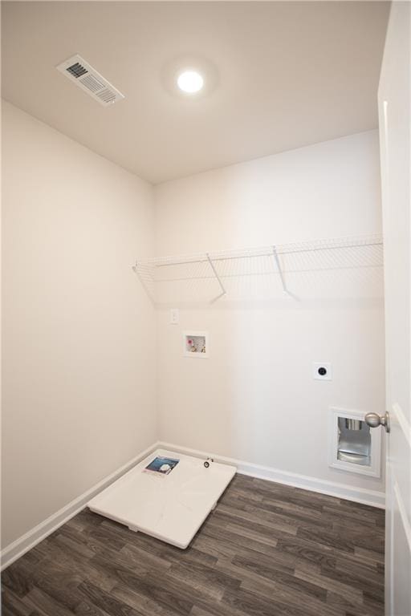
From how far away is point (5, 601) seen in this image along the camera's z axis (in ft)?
4.50

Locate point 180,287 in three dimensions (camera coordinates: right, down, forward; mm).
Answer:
(-226, -183, 2633)

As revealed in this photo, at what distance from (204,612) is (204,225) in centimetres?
238

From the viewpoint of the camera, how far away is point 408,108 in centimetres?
70

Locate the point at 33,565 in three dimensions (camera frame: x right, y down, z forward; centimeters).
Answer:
(-91, 136, 156)

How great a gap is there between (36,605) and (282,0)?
2.72m

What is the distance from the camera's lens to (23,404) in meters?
1.66

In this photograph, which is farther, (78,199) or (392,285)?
(78,199)

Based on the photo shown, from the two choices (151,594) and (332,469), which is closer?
(151,594)

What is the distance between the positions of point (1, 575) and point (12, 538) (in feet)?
0.49

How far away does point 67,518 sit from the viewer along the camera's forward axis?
189cm

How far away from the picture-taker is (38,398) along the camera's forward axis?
1739 millimetres

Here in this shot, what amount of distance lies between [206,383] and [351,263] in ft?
4.80

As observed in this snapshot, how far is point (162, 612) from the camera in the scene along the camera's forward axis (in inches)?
51.8

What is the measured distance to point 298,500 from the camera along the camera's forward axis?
2.03m

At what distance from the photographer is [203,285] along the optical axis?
2518 mm

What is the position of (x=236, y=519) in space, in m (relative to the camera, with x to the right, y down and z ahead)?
(0.20, 1.35, 1.88)

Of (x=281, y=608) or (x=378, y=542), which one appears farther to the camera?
(x=378, y=542)

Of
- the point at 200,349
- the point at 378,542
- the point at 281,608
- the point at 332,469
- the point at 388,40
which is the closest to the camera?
the point at 388,40

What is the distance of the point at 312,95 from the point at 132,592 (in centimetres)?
269

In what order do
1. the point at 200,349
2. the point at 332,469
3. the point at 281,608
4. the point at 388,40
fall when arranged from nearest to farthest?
the point at 388,40
the point at 281,608
the point at 332,469
the point at 200,349

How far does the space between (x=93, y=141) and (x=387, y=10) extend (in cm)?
170

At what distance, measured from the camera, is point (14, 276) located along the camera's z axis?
1623 mm
